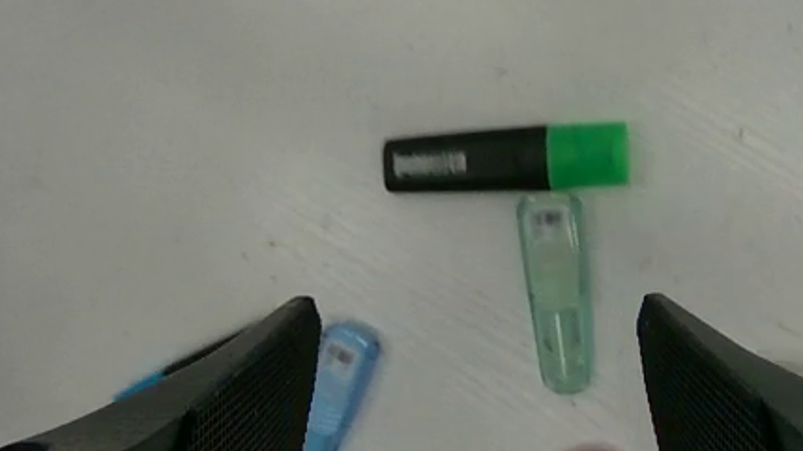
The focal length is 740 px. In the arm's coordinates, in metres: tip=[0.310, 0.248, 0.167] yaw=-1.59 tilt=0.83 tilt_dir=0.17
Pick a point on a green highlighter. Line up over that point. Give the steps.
Green highlighter: pixel (549, 219)
Spot straight below the gripper: (564, 221)
Offset right in the picture ≈ -0.006 m
Offset up in the picture ≈ 0.000 m
Picture right, in the arm's axes = (cos(yaw), sin(yaw)) = (cos(-1.59), sin(-1.59)) = (-0.019, -1.000)
Picture up, in the arm's axes = (-sin(yaw), cos(yaw)) = (1.000, -0.019)
Move = offset right × picture right + offset up × picture up = -0.006 × (-0.019, -1.000) + 0.000 × (1.000, -0.019) = (0.000, 0.006) m
Target = tip + move = (0.310, 0.248) + (0.000, 0.006) = (0.310, 0.254) m
Length of the move = √(0.000² + 0.006²) = 0.006 m
Already lined up (within 0.02 m)? 0.006 < 0.02, so yes
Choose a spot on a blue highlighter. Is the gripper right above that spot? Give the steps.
Blue highlighter: pixel (349, 352)
Spot straight below the gripper: (564, 221)
Offset right in the picture ≈ -0.095 m
Offset up in the picture ≈ -0.060 m
Picture right, in the arm's axes = (cos(yaw), sin(yaw)) = (cos(-1.59), sin(-1.59)) = (-0.019, -1.000)
Picture up, in the arm's axes = (-sin(yaw), cos(yaw)) = (1.000, -0.019)
Move = offset right × picture right + offset up × picture up = -0.095 × (-0.019, -1.000) + (-0.060) × (1.000, -0.019) = (-0.058, 0.096) m
Target = tip + move = (0.310, 0.248) + (-0.058, 0.096) = (0.252, 0.344) m
Length of the move = √((-0.058)² + 0.096²) = 0.112 m
Lined up (within 0.02 m)? 0.112 ≥ 0.02, so no
